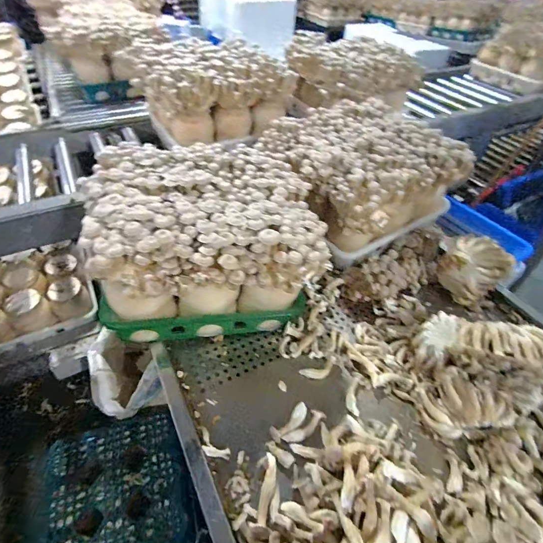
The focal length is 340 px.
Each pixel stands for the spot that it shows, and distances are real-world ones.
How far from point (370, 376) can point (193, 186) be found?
1.841 ft

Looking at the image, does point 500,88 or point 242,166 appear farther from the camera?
point 500,88

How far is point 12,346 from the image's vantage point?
4.301 ft

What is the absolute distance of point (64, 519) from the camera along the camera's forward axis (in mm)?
1097

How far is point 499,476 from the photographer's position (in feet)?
2.06

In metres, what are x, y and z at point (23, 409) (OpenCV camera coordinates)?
(-1.073, 0.593, 1.485)

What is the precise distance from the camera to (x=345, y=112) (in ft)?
3.66

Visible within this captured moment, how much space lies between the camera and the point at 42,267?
4.769ft

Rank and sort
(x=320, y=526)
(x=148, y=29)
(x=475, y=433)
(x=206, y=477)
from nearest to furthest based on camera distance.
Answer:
1. (x=320, y=526)
2. (x=206, y=477)
3. (x=475, y=433)
4. (x=148, y=29)

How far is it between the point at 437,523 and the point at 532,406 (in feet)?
1.04

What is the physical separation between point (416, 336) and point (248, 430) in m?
0.42

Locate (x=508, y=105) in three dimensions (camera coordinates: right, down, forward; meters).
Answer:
(1.326, -0.935, 1.895)

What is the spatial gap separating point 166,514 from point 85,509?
255mm

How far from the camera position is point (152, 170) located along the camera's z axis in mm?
757

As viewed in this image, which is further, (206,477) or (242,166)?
(242,166)

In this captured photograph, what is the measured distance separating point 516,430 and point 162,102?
4.019 feet

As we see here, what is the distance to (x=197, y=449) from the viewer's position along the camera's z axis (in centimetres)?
63.7

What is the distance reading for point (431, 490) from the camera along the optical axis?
1.879 feet

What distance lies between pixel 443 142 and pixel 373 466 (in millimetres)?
847

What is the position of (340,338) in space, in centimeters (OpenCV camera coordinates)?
(16.2, 15.5, 81.9)

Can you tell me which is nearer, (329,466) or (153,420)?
(329,466)

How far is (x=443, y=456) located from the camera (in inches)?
26.58

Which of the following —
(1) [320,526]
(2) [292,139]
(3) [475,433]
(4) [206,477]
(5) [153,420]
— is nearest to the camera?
(1) [320,526]
